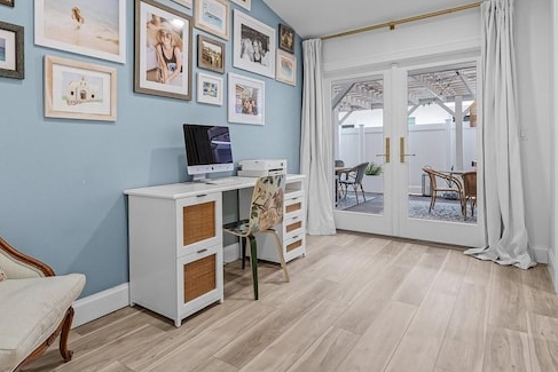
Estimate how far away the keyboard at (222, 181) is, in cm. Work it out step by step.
Opposite edges: (205, 183), (238, 180)
Physical span ≈ 27.6 cm
Apparent span = √((238 - 205)² + (183 - 180)²) = 33 px
Focal length ≈ 330 px
Distance from the camera = focal length × physical span / apparent span = 330 × 27.6 / 33 = 276.0 cm
